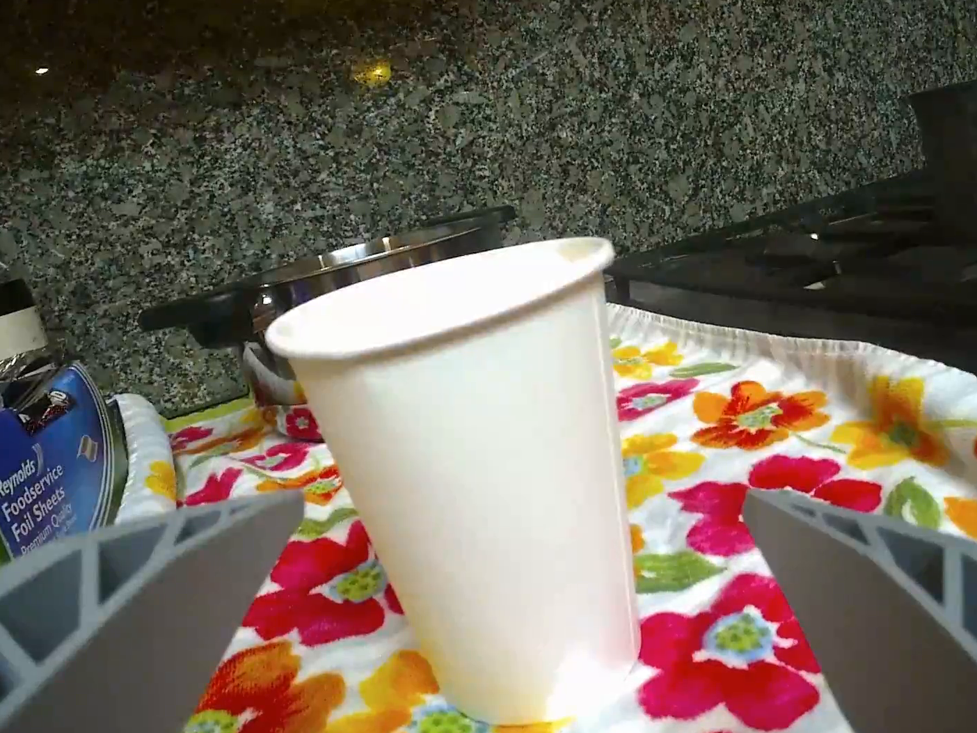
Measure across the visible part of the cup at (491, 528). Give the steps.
Physical size ~ 12.5 cm
Endpoints: (433, 263), (535, 722)
Size in the image = sqrt((535 - 433)**2 + (722 - 263)**2) = 470 px
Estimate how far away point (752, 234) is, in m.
0.65
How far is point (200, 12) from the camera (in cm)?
55.4
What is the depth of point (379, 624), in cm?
21.6
